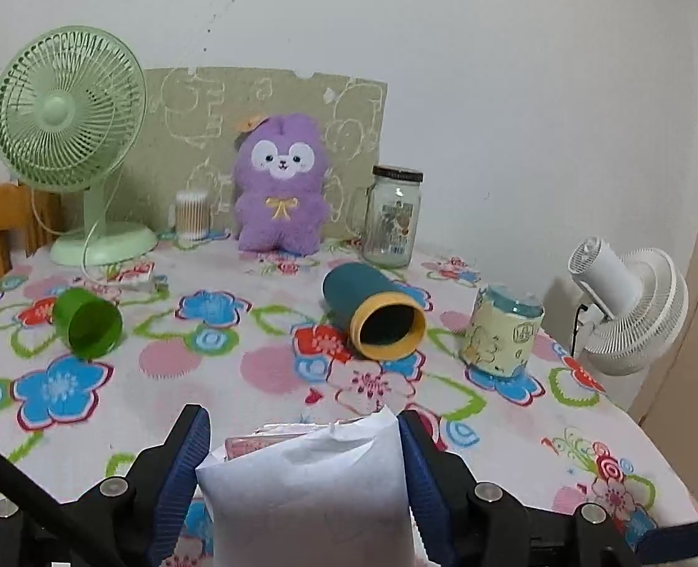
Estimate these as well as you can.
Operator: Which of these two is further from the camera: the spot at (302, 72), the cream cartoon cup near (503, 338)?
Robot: spot at (302, 72)
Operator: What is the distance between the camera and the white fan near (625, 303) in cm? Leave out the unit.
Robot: 62.4
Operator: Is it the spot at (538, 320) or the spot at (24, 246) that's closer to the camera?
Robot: spot at (538, 320)
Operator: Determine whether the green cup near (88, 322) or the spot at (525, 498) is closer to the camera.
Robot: spot at (525, 498)
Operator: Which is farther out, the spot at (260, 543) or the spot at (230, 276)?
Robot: spot at (230, 276)
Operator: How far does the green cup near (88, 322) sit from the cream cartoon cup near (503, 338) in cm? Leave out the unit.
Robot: 34.6
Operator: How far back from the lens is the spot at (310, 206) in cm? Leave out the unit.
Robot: 55.1
